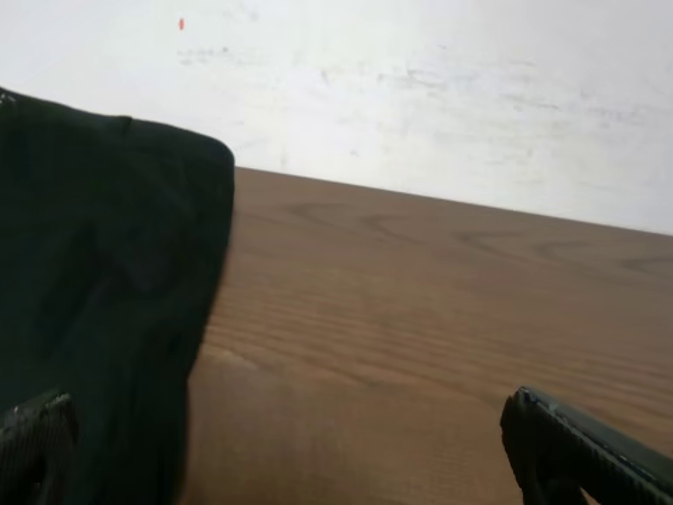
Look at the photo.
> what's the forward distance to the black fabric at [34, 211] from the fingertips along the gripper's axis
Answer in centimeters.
21.7 centimetres.
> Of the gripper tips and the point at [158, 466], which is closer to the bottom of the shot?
The point at [158, 466] is nearer the bottom of the shot than the gripper tips.
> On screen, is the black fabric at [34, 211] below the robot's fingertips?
No.
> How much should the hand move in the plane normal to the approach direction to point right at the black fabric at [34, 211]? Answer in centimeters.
The gripper should go 17.6 centimetres to the left and 3.7 centimetres down.
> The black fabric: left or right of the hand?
That's left.
